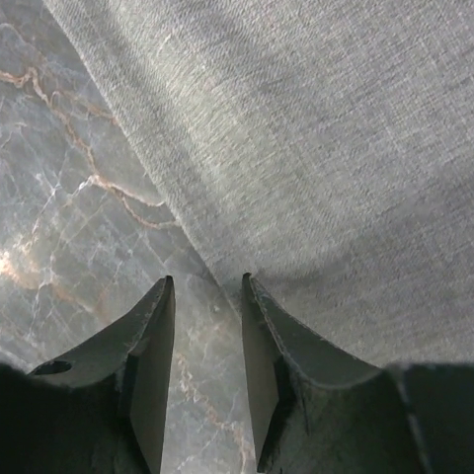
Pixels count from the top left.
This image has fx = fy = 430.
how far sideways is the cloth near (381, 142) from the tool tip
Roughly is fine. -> right by 54 millimetres
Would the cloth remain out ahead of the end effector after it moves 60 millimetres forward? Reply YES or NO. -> NO
